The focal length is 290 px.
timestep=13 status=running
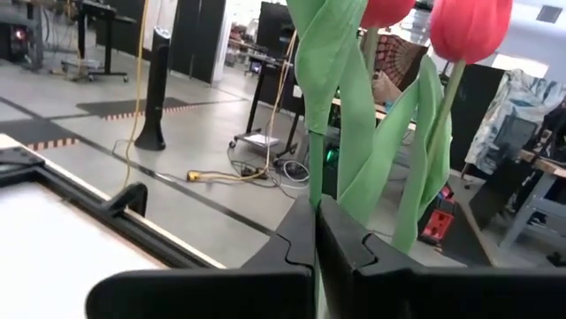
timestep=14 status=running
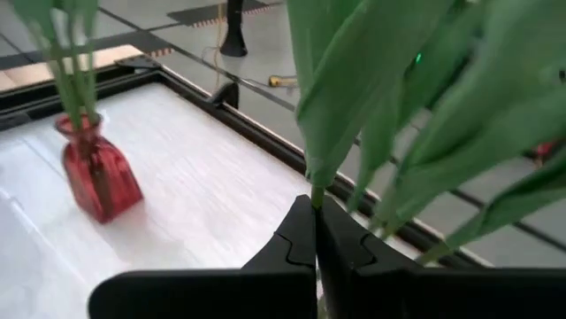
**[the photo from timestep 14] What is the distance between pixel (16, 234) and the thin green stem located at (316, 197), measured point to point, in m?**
approx 0.34 m

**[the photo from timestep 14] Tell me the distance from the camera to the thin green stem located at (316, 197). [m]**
I'd say 0.10 m.

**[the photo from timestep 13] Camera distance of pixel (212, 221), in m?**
About 1.84 m from the camera.

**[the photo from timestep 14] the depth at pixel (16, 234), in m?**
Depth: 0.28 m.

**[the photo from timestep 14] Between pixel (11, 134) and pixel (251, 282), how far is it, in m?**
The distance is about 0.51 m.

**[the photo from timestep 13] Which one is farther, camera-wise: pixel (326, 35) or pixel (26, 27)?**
Probably pixel (26, 27).

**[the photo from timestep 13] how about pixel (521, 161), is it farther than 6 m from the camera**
no

